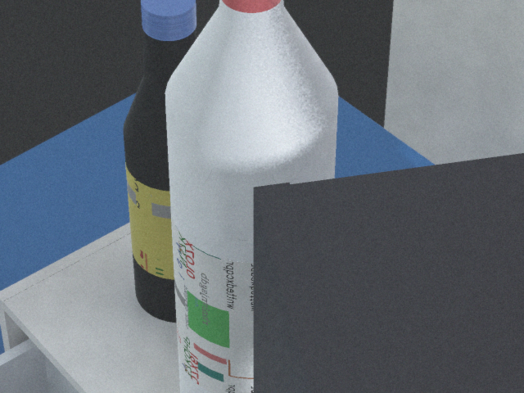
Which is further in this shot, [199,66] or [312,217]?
[199,66]

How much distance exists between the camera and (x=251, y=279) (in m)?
0.83

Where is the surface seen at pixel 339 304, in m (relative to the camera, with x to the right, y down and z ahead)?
(0.023, 0.032, 0.475)

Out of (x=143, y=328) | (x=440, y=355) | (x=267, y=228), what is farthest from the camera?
(x=143, y=328)

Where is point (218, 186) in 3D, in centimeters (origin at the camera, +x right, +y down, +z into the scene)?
(-2.2, -0.5, 78.7)

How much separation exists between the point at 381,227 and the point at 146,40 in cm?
39.6

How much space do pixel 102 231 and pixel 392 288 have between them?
828 millimetres

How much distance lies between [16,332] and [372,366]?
0.61 metres

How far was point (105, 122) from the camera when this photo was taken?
4.554 ft

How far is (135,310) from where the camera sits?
1.00 m

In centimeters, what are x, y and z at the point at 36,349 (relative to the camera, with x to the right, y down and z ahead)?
(-14.8, 10.0, 103.5)

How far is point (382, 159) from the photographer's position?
1.35 m

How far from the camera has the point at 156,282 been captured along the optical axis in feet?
3.20

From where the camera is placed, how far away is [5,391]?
1.04 metres

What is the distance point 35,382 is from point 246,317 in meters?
0.26

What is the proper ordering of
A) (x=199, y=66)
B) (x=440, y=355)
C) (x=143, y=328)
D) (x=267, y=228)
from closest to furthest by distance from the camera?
(x=440, y=355), (x=267, y=228), (x=199, y=66), (x=143, y=328)

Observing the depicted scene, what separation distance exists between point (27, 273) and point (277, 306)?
2.584 feet

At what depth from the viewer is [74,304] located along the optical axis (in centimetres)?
100.8

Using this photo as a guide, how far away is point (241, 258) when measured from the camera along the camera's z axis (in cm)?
81.9

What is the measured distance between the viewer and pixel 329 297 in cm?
47.7

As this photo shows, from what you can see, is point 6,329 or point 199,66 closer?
point 199,66

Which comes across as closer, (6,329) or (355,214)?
(355,214)
